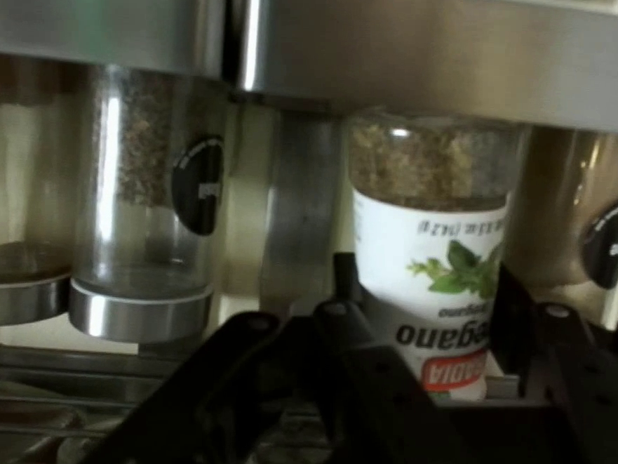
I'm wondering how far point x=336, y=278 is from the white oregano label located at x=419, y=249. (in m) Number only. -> 0.029
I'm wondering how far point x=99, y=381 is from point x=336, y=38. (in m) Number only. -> 0.157
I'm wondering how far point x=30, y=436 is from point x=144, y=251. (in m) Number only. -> 0.069
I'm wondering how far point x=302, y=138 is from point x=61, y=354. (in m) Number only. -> 0.125
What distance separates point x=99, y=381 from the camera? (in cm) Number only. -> 19.6
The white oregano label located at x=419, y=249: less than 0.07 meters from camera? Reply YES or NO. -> NO
